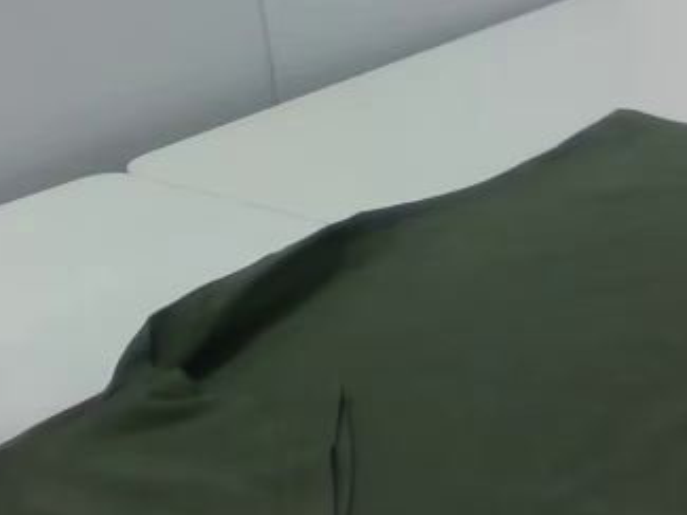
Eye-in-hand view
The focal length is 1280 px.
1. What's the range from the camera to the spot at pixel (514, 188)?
That's 76.7 cm.
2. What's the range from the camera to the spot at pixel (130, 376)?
That's 56.7 cm.
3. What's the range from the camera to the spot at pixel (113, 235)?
That's 81.8 cm.
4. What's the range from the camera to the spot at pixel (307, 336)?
That's 60.3 cm.
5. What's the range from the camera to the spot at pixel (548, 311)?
That's 59.4 cm.
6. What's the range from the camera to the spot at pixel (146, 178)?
That's 93.0 cm.
